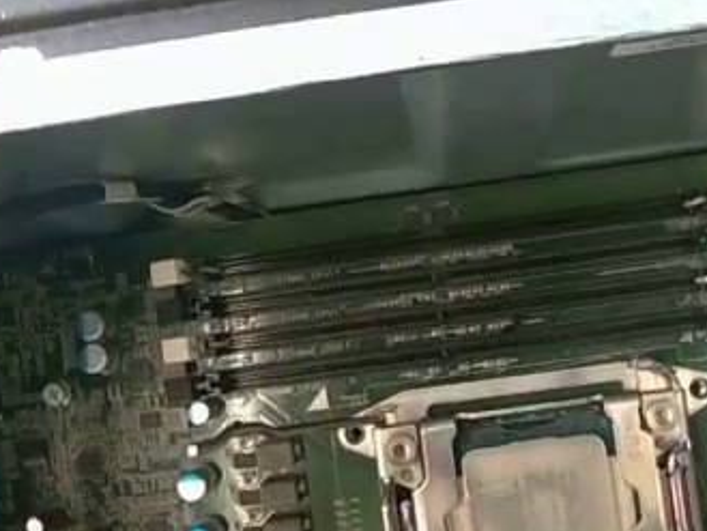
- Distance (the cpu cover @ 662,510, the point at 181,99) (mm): 181
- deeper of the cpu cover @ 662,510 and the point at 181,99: cpu cover @ 662,510
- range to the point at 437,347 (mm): 230
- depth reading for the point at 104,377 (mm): 242
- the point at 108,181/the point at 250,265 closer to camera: point at 108,181
